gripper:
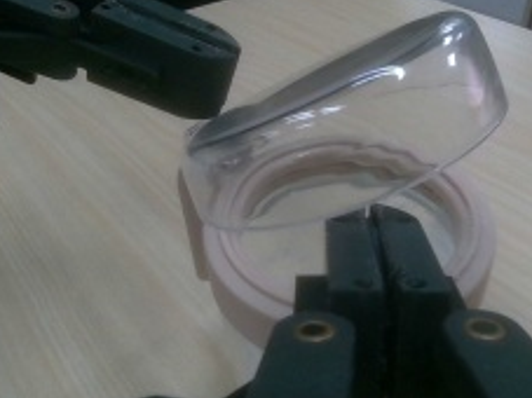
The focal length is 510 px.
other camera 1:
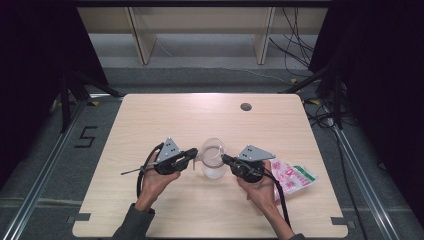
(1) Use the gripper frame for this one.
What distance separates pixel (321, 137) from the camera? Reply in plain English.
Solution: The depth of pixel (321, 137) is 11.6 cm.
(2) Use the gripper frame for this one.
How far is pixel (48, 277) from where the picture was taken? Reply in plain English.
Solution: The camera sees pixel (48, 277) at a depth of 25.7 cm.
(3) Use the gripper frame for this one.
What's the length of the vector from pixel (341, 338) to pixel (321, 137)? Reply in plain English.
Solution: The straight-line distance between pixel (341, 338) and pixel (321, 137) is 5.9 cm.
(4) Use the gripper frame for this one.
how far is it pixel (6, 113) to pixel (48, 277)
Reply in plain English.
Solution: A string stretched from pixel (6, 113) to pixel (48, 277) would measure 18.0 cm.
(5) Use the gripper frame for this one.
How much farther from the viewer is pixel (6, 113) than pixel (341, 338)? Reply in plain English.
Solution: Pixel (6, 113) sits deeper in the scene than pixel (341, 338), by 31.7 cm.
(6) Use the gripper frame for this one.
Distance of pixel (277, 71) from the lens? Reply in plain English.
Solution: The estimated depth of pixel (277, 71) from the camera is 40.9 cm.
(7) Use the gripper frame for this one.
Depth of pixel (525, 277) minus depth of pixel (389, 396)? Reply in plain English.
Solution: From the camera, pixel (525, 277) is more distant than pixel (389, 396) by 15.3 cm.
